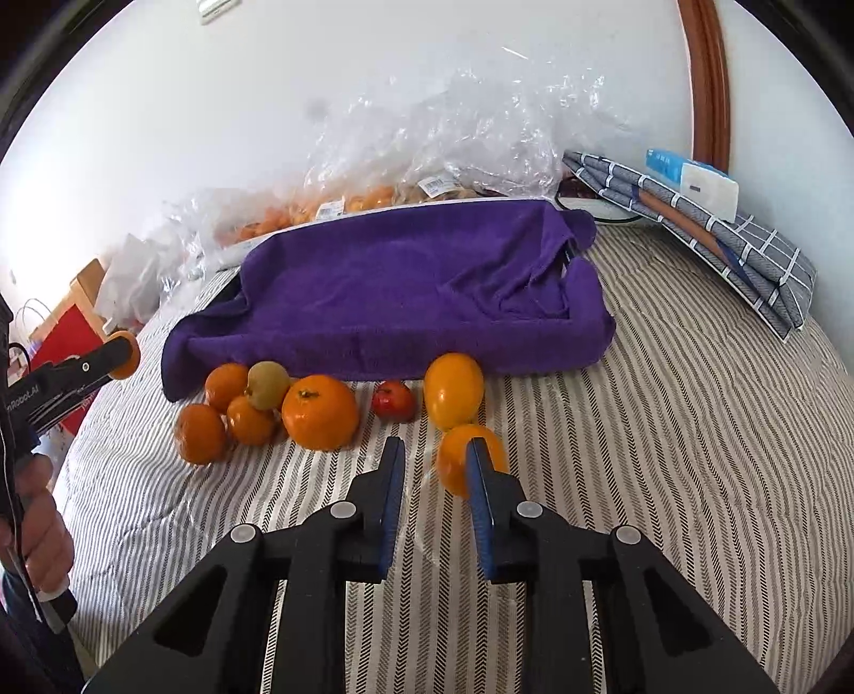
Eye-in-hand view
breadth of the small red fruit at column 394, row 401:
1 inch
real distance the green-brown fruit at column 267, row 385 to the tray at column 406, row 289:
6 inches
the green-brown fruit at column 267, row 385 depth estimate:
6 inches
nearer of the tray and the yellow-orange fruit at column 454, row 390:
The yellow-orange fruit
